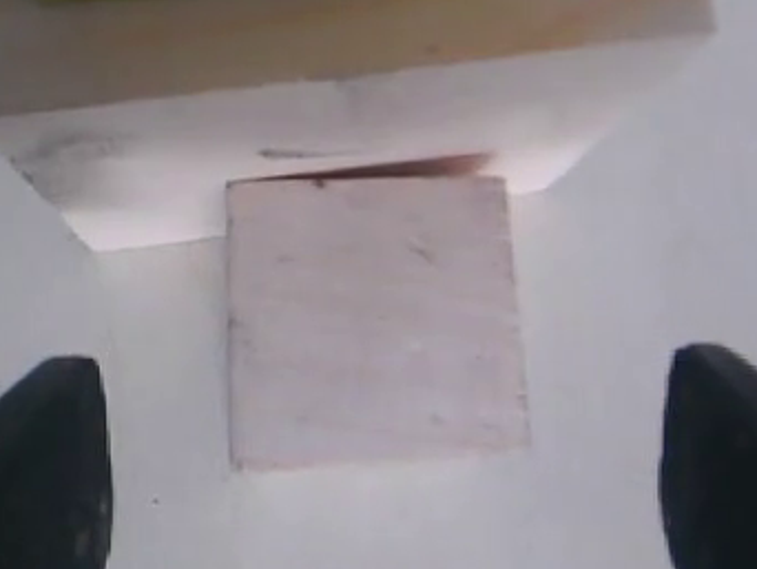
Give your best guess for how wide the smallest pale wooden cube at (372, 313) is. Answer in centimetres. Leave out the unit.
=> 3.8
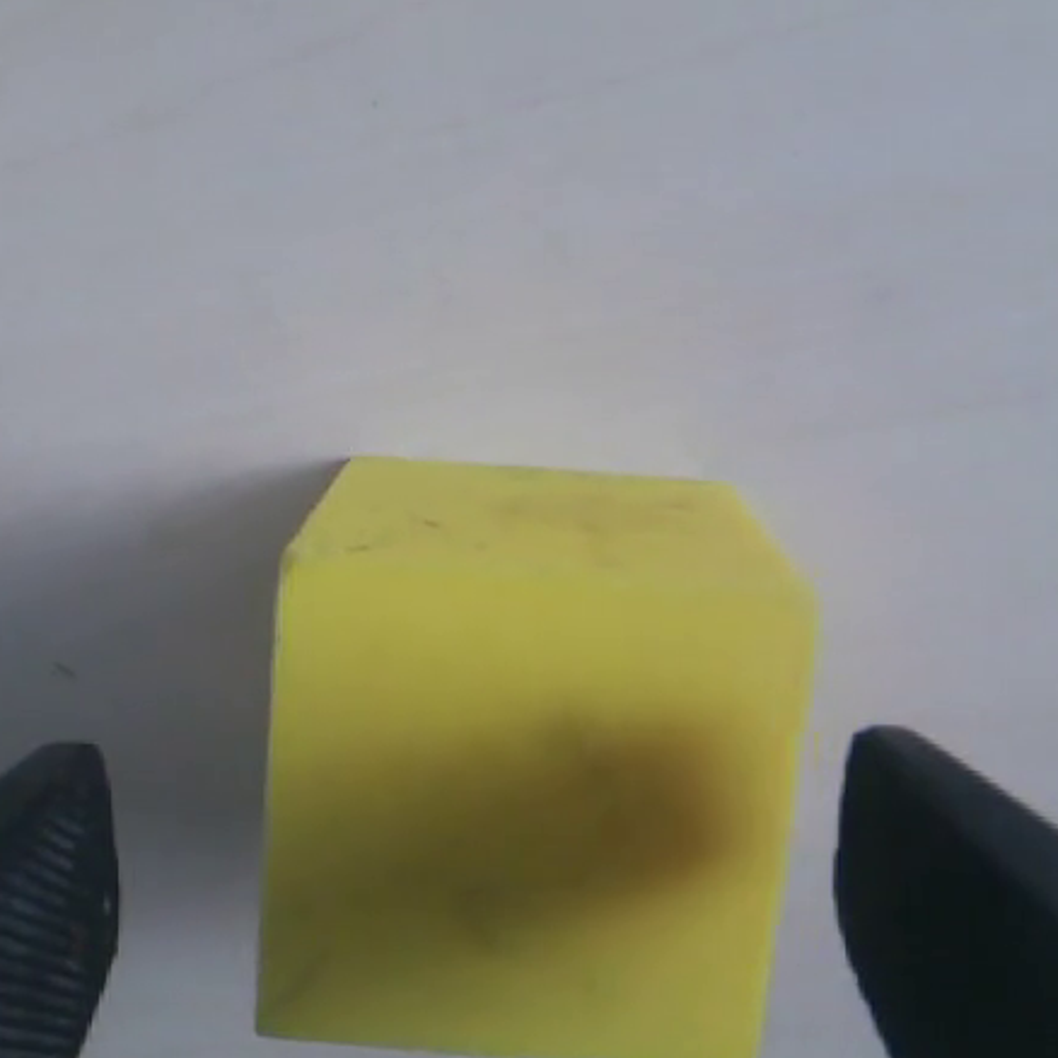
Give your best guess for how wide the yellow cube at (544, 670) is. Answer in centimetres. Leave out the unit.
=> 5.9
